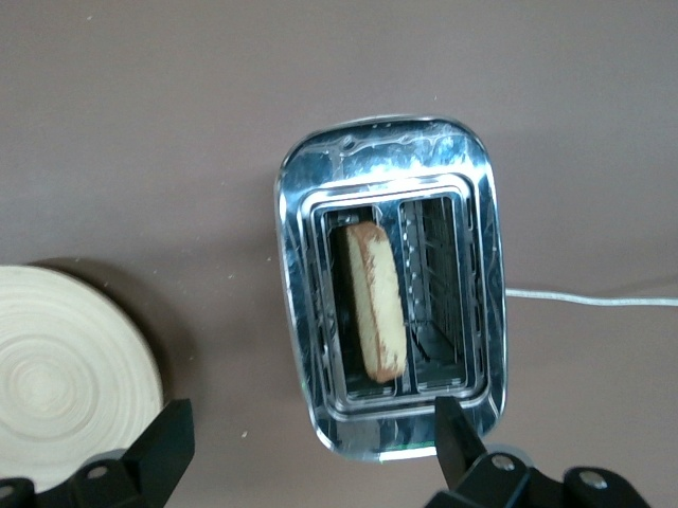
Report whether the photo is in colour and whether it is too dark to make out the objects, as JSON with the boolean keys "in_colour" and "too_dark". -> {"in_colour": true, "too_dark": false}
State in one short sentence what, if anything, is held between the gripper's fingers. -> The gripper is not holding anything between its fingers.
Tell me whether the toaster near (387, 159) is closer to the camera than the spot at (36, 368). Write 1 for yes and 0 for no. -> 1
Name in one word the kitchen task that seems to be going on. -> Toasting
